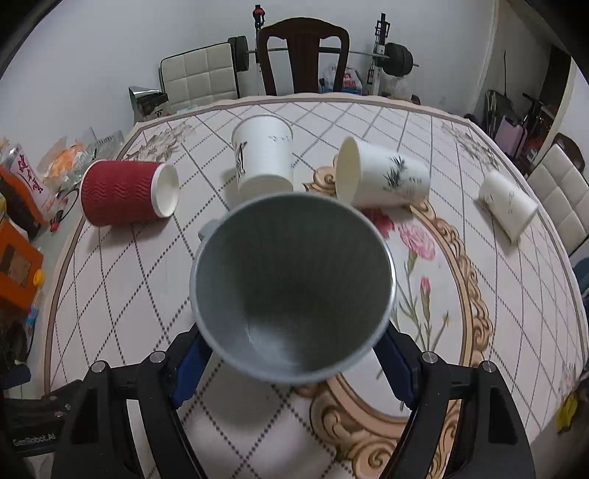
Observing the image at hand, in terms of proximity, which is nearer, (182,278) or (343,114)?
(182,278)

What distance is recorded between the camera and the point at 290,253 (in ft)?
0.431

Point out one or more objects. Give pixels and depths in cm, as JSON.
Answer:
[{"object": "red paper cup", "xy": [123, 192], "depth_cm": 17.8}, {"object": "white paper cups", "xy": [263, 155], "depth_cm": 19.6}, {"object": "grey handled mug", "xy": [291, 287], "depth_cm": 16.1}]

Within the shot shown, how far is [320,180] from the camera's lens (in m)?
0.255

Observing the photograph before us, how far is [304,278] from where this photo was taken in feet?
0.492

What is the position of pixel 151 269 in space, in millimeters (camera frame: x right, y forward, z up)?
(-142, 196, -20)

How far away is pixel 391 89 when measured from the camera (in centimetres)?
145.7

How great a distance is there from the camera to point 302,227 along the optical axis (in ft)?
0.382

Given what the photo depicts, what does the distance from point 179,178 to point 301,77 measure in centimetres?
88.6

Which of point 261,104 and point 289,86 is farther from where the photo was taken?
point 289,86

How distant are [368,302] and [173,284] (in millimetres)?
171

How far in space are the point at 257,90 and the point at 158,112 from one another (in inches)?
52.21

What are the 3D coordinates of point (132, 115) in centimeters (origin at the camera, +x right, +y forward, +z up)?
(-67.0, 64.3, 56.0)

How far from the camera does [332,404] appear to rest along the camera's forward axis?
136 millimetres

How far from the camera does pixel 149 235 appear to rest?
0.717 ft

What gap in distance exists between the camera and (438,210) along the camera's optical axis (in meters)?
0.232

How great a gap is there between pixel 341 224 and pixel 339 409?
13.1 centimetres

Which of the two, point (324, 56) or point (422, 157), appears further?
point (324, 56)
